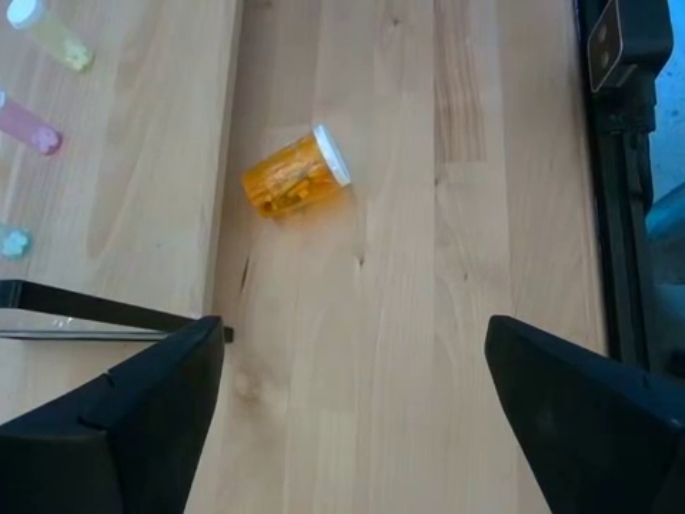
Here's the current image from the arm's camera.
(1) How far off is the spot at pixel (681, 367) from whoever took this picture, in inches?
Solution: 10.8 inches from the camera.
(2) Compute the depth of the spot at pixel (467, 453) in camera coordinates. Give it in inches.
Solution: 11.0 inches.
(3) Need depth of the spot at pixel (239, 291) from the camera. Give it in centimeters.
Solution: 33.9 centimeters.
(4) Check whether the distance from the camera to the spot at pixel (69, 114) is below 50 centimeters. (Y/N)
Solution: Y
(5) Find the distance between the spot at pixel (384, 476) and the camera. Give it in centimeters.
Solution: Close to 28.4 centimeters.
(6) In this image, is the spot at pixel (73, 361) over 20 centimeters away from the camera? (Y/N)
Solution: Y
